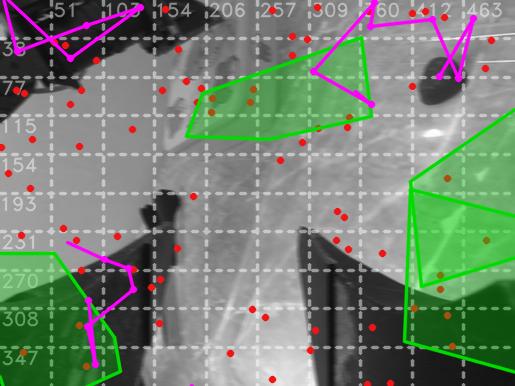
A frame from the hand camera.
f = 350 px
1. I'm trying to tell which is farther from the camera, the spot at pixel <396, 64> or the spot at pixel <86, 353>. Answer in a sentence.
Between the spot at pixel <396, 64> and the spot at pixel <86, 353>, the more distant from the lens is the spot at pixel <396, 64>.
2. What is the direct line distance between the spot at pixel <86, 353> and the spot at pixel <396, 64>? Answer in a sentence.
The 3D distance between the spot at pixel <86, 353> and the spot at pixel <396, 64> comes to 0.317 meters.
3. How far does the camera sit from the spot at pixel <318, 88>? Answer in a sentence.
The camera is separated from the spot at pixel <318, 88> by 0.374 meters.
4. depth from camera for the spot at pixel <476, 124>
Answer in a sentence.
The distance between the lens and the spot at pixel <476, 124> is 0.246 meters.
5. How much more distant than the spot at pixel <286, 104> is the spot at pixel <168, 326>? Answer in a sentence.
Along the optical axis, the spot at pixel <168, 326> lies beyond the spot at pixel <286, 104> by 0.110 meters.
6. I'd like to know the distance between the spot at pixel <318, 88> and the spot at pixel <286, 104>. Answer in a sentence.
Measured point to point, the spot at pixel <318, 88> and the spot at pixel <286, 104> are 0.048 meters apart.
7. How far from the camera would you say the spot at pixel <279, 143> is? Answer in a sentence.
Seen from the camera, the spot at pixel <279, 143> lies at a depth of 0.406 meters.
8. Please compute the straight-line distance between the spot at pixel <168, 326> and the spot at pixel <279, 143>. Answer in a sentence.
distance from the spot at pixel <168, 326> to the spot at pixel <279, 143> is roughly 0.325 meters
